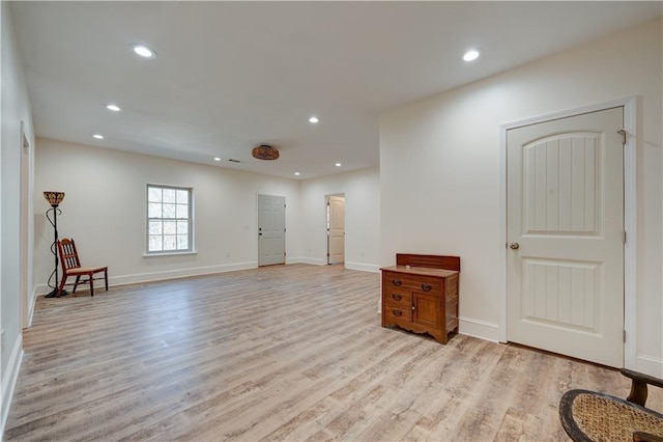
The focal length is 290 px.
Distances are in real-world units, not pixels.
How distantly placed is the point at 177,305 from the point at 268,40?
359cm

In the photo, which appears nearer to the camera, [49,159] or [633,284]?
[633,284]

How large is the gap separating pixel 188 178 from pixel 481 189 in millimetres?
5988

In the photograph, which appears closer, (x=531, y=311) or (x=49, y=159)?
(x=531, y=311)

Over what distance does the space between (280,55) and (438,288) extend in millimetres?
2546

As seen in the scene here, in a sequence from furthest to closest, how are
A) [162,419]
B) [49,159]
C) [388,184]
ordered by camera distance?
[49,159]
[388,184]
[162,419]

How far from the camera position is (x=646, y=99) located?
209cm

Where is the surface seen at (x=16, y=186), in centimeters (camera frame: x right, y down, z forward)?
(-245, -27, 221)

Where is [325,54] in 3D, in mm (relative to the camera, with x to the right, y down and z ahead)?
(-49, -1425, 2443)

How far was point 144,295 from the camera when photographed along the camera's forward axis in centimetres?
466

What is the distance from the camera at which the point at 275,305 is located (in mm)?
4047

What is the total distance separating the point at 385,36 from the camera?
2213 mm

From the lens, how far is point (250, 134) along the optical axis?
4562 millimetres

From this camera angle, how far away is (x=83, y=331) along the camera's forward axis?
3.05 meters

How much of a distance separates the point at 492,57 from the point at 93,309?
546 centimetres

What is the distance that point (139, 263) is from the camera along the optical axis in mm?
5711

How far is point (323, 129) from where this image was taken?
14.1 feet

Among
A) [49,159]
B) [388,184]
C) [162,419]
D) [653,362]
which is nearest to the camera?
[162,419]

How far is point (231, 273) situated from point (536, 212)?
6.15 metres

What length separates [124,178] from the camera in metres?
5.57

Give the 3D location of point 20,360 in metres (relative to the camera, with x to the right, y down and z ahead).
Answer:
(-2.52, 1.13, 2.30)

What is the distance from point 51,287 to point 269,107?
479 centimetres

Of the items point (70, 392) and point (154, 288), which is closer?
point (70, 392)
